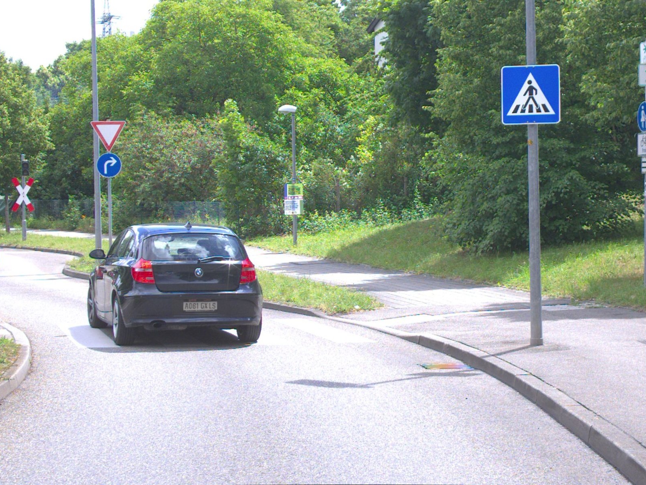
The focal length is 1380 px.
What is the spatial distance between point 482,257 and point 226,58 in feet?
114

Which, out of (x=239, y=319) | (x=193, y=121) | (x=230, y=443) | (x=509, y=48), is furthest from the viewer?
(x=193, y=121)

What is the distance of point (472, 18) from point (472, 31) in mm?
258

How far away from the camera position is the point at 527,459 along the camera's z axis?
872 cm

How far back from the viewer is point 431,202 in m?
43.7

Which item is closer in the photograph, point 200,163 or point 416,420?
point 416,420

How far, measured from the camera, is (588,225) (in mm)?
26395

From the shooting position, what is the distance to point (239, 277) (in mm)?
15470

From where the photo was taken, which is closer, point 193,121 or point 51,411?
point 51,411

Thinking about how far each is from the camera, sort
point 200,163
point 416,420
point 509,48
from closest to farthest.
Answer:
1. point 416,420
2. point 509,48
3. point 200,163

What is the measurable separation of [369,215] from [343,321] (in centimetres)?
2458

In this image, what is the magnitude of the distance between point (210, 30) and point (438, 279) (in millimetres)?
35088

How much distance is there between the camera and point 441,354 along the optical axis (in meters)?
15.1

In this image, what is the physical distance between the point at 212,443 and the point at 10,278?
935 inches

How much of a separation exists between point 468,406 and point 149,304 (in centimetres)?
517

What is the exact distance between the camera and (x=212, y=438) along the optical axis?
9.53m

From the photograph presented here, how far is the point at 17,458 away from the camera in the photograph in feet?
28.4

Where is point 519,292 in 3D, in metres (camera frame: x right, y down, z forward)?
(3.26, 0.82, 22.89)

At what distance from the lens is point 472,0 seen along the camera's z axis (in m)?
27.6

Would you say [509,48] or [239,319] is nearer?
[239,319]

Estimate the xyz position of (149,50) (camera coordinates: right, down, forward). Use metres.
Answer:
(-7.59, -8.33, 60.70)

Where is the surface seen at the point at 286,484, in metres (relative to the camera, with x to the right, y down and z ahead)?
(-0.21, 1.36, 7.84)

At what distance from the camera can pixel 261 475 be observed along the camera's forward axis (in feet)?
26.9
